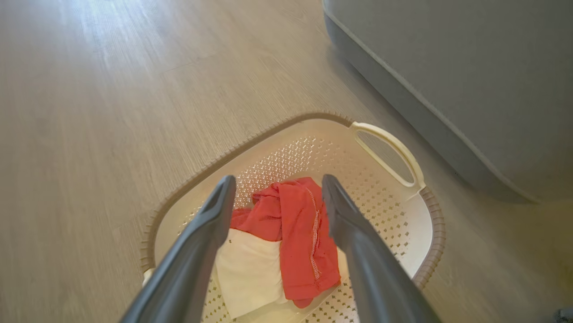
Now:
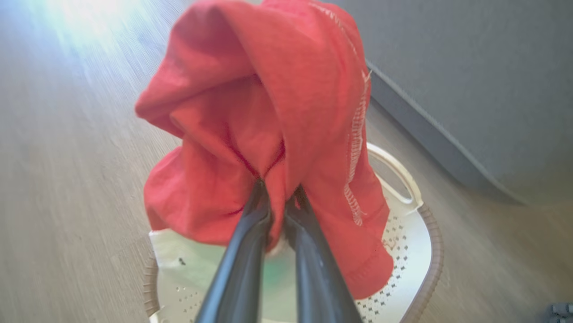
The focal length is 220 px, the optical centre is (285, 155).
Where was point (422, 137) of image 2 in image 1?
[427, 131]
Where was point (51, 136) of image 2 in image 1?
[67, 113]
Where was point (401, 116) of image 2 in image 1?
[407, 111]
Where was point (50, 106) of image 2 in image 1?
[68, 86]
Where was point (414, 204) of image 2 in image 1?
[416, 187]
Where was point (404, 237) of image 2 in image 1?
[406, 224]
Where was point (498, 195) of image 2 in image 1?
[503, 190]
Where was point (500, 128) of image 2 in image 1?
[505, 118]
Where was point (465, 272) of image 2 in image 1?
[467, 272]
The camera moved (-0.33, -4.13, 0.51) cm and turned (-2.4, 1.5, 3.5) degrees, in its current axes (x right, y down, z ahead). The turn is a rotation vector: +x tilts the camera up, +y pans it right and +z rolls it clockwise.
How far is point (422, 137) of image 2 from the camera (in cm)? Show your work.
In image 1: (427, 131)
Lens distortion: small
With the camera's turn undone = (427, 131) rotated by (2.4, -1.5, -3.5) degrees = (418, 114)
Shift in y = 114 − 137 = -23 px
Pixels from centre = 114 − 155 = -41 px
Depth = (focal length × move down − pixels from centre × move ahead) ÷ shift = (220 × (-4.13) − (-41) × 0.51) ÷ (-23) = (-908.6 − (-20.91)) ÷ (-23) = -887.69 ÷ (-23) = 38.6 cm
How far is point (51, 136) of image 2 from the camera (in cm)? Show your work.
In image 1: (67, 113)
Lens distortion: too large to triangulate
Depth ≈ 44.8 cm
